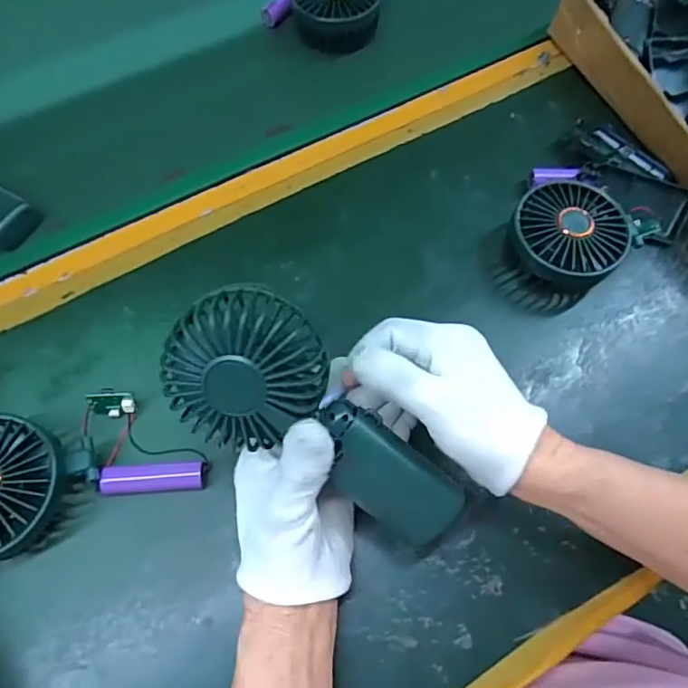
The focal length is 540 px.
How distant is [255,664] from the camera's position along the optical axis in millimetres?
282

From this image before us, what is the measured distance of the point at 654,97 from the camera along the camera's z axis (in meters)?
0.45

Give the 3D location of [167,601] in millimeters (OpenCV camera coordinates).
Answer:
(-112, 163, 340)

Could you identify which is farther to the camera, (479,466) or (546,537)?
(546,537)

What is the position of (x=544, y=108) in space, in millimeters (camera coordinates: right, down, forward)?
(192, -226, 516)

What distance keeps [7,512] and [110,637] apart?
99mm

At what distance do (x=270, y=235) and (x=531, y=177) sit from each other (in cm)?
23.1

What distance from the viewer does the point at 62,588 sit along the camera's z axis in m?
0.34

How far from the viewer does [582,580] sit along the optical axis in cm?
35.0

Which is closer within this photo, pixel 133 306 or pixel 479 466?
pixel 479 466

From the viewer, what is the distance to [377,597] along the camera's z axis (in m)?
0.34

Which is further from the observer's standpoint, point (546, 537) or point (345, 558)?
point (546, 537)

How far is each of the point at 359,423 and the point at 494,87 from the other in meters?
0.40

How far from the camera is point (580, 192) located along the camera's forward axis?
0.43 m

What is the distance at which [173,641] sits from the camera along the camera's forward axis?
1.091ft

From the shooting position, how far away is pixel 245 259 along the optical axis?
1.427 ft

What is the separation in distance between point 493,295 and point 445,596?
230 millimetres

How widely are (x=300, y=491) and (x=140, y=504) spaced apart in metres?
0.14

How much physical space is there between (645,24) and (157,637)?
2.153ft

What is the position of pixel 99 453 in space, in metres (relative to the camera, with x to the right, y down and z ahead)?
(-0.170, 0.076, 0.372)

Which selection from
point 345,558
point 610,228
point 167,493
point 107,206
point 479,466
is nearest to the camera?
point 479,466

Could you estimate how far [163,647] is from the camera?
0.33 metres

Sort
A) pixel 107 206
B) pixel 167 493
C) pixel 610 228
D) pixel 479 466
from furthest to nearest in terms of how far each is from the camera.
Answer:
pixel 107 206 → pixel 610 228 → pixel 167 493 → pixel 479 466
